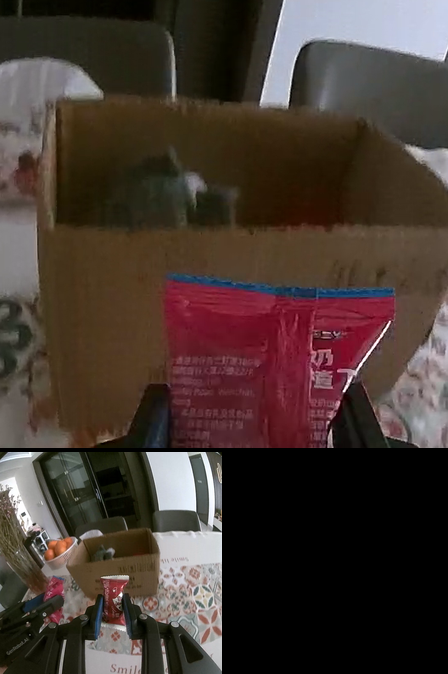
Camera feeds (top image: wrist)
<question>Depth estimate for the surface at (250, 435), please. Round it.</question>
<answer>Approximately 0.11 metres</answer>
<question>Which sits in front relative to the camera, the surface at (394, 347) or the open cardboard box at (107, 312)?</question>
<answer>The open cardboard box at (107, 312)</answer>
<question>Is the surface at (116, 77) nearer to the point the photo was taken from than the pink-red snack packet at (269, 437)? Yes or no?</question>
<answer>No</answer>
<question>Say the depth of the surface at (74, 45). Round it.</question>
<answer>Approximately 0.60 metres</answer>
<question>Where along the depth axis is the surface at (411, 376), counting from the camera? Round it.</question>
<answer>Approximately 0.37 metres</answer>
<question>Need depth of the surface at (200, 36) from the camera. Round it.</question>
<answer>Approximately 1.62 metres</answer>
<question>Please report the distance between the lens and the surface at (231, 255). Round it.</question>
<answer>Approximately 0.23 metres</answer>
